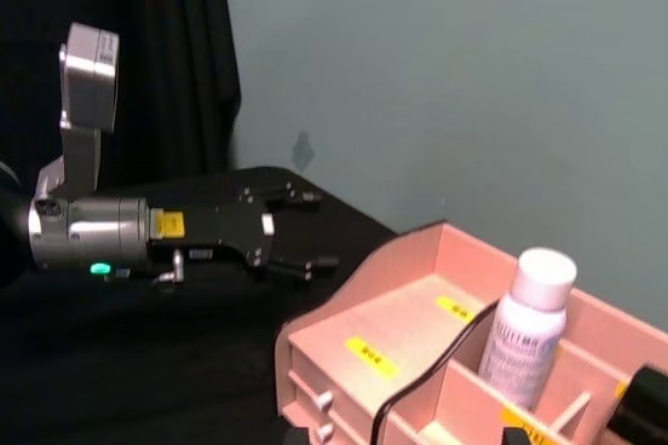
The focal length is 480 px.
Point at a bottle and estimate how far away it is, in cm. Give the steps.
Pixel: (530, 317)
Edge pixels: (503, 394), (555, 250)
Apparent span = √((555 − 503)² + (394 − 250)²) = 153 px
Physical span ≈ 10.2 cm
Distance = focal length × physical span ÷ apparent span = 480 × 10.2 ÷ 153 = 32.0 cm
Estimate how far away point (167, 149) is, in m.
1.04
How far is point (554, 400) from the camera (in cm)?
35.2
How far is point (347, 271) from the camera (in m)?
0.64
